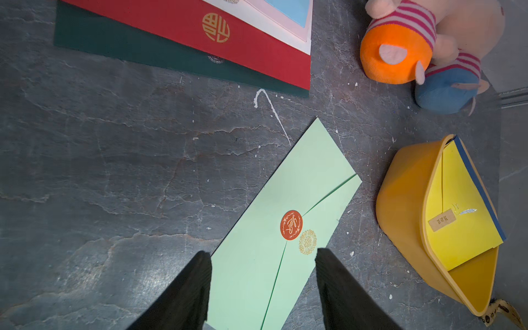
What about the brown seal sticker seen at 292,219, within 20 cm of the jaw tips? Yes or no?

Yes.

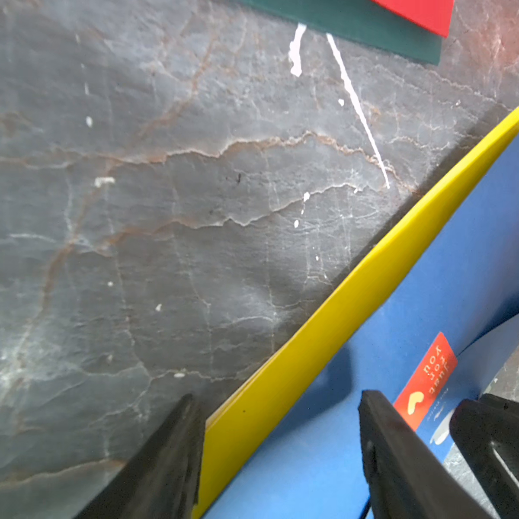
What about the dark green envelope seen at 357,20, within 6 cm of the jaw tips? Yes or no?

No.

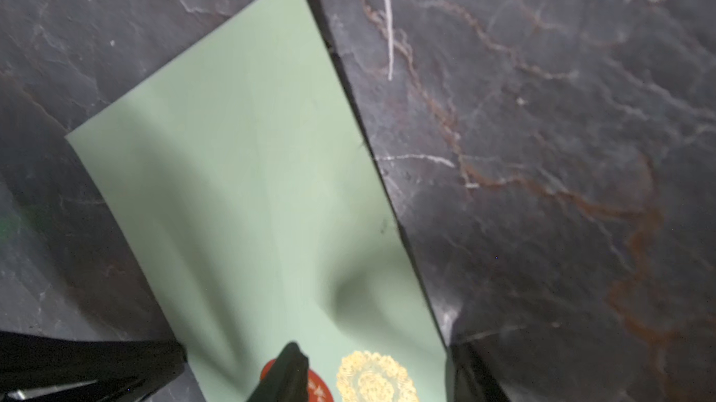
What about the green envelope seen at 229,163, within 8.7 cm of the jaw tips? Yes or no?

Yes.

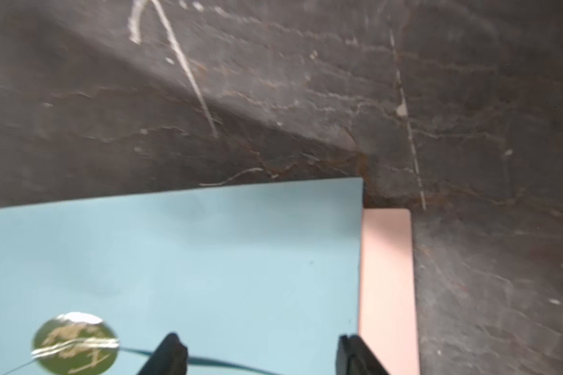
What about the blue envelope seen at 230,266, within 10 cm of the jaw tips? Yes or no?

Yes.

